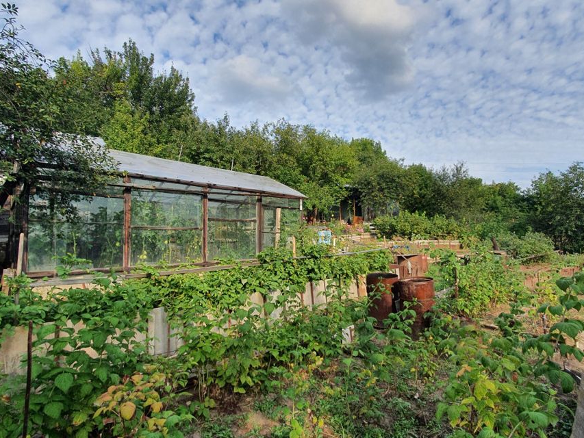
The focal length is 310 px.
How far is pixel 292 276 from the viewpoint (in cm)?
522

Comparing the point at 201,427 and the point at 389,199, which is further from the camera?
the point at 389,199

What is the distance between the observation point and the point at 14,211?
565cm

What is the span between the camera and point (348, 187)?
25.5 m

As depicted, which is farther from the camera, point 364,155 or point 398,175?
point 364,155

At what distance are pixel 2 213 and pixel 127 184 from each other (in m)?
2.20

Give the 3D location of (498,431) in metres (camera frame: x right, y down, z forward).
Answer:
(1.32, 1.36, 1.92)

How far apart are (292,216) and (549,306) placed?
32.4ft

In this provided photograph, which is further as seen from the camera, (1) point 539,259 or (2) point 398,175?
(2) point 398,175

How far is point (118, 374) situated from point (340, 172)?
24.9 meters

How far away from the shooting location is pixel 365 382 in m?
3.09

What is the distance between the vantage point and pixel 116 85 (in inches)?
822

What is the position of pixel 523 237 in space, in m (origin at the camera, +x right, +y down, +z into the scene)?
(9.39, 0.76, 12.10)

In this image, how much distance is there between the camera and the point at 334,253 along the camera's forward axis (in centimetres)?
643

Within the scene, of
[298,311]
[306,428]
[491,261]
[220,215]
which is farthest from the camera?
[220,215]

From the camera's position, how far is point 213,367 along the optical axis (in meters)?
2.86

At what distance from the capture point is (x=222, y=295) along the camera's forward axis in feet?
12.7

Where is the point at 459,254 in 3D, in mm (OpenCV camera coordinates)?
(7138, 1497, 12797)

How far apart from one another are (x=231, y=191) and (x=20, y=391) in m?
7.80

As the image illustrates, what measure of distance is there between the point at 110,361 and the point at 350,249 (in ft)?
25.3

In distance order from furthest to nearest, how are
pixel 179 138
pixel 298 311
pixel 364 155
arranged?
pixel 364 155 → pixel 179 138 → pixel 298 311

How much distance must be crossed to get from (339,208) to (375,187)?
4.18 meters

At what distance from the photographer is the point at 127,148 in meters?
15.9
